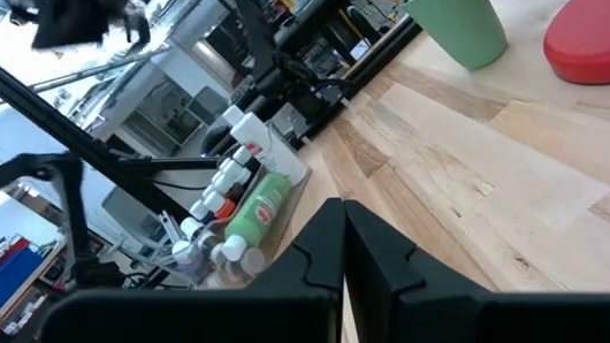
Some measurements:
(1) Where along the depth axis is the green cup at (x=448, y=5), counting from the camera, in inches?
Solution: approximately 16.0 inches
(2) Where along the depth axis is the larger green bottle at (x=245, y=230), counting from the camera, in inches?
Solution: approximately 20.6 inches
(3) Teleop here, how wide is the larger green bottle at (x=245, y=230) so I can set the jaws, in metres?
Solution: approximately 0.051 metres
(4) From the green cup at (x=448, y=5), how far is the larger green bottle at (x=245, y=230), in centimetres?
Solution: approximately 38.0 centimetres
